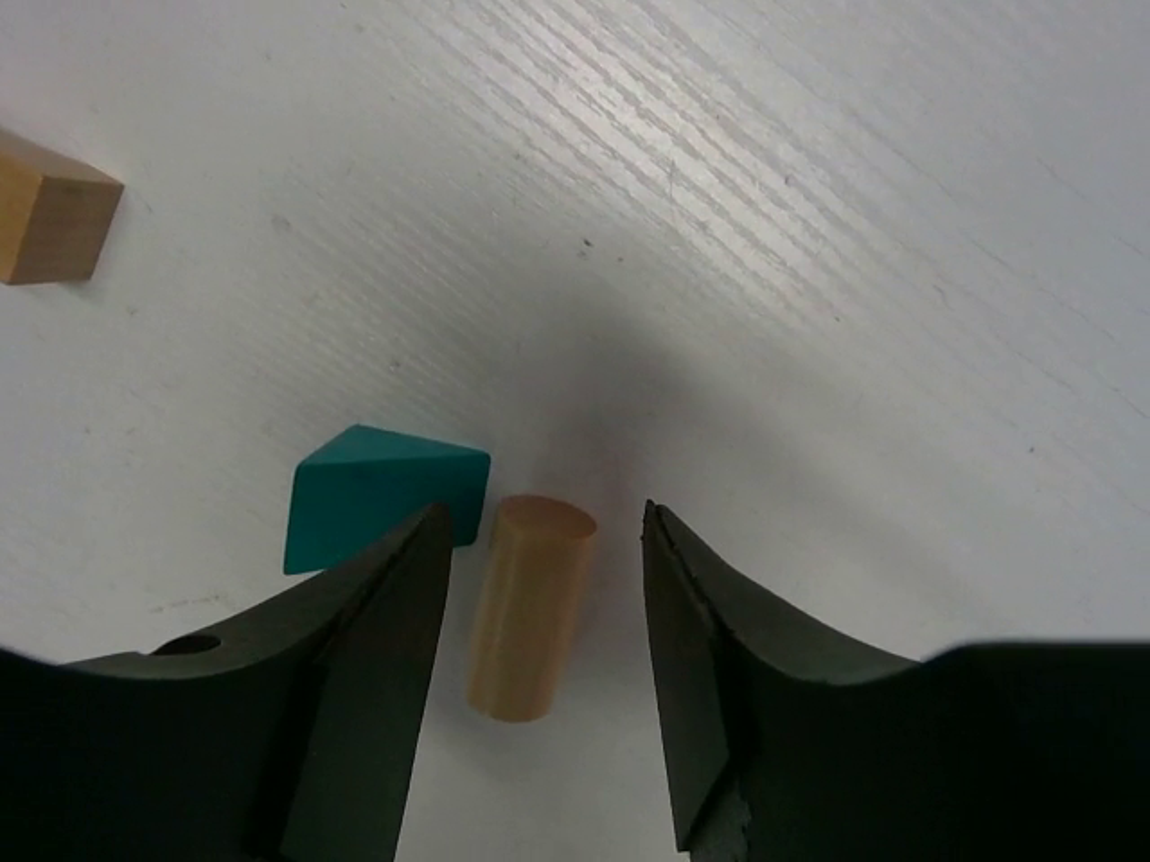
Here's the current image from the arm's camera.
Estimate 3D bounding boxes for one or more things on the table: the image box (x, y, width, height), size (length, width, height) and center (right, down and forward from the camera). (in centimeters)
wooden cylinder: [467, 496, 130, 226], [5.2, 2.3, 2.3], [-1.1, 4.1, 17.1] cm

